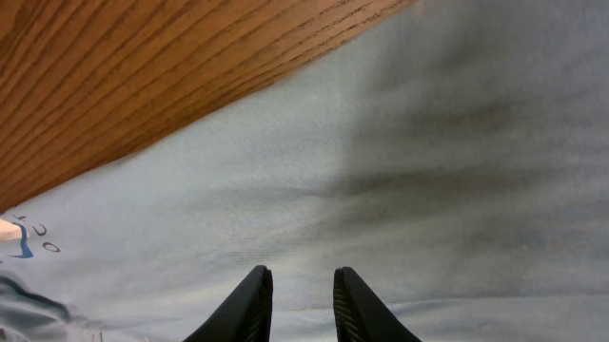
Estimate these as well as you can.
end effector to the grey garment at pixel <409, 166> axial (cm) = 6.5
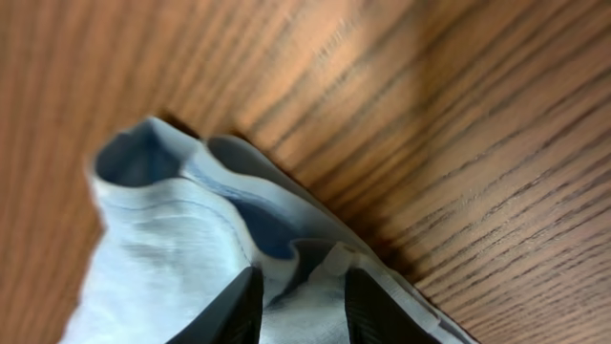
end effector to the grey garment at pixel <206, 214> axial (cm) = 1.4
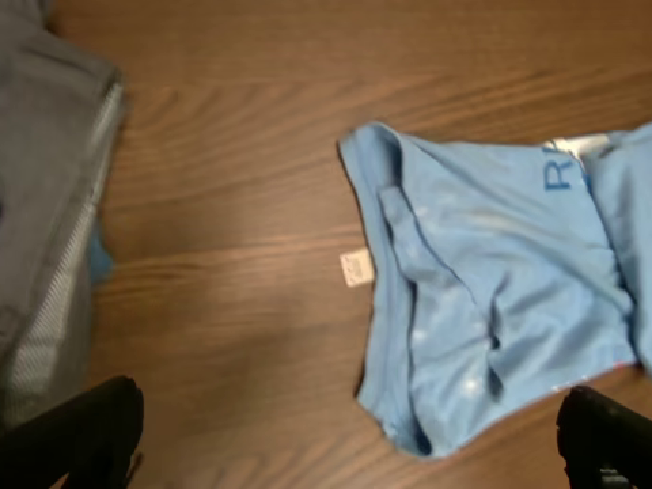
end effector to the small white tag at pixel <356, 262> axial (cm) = 24.6
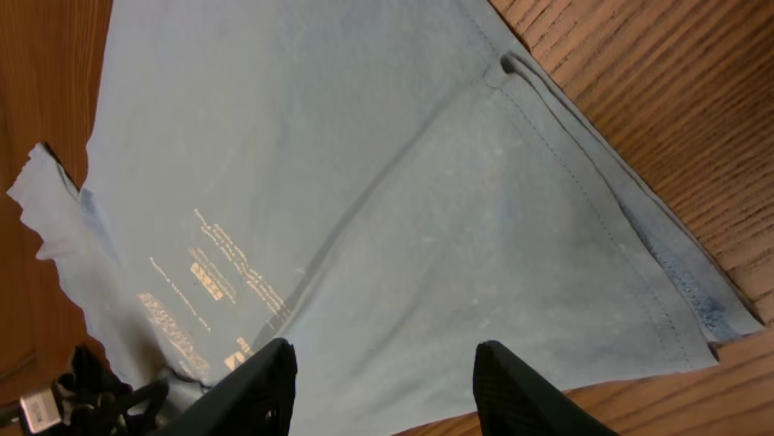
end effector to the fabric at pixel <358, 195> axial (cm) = 14.3
